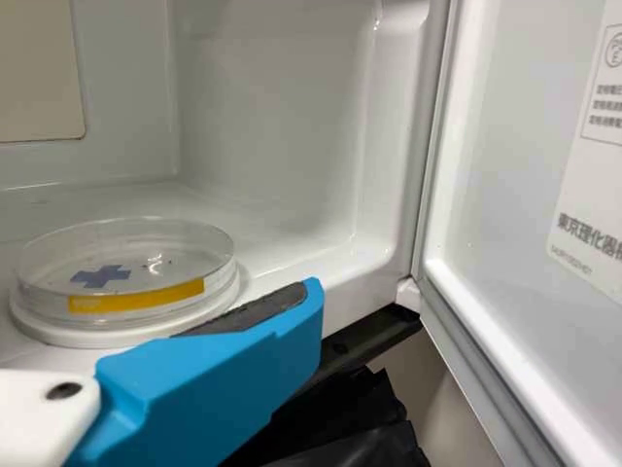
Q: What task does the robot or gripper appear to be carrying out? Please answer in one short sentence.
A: It appears to be placing a petri dish into, or retrieving it from, a white laboratory chamber.
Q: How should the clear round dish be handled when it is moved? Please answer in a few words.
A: Keep it level and grip it gently.
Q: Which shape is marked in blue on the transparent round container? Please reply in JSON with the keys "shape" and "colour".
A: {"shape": "cross", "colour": "blue"}
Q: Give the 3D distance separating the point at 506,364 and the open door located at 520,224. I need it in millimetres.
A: 48 millimeters
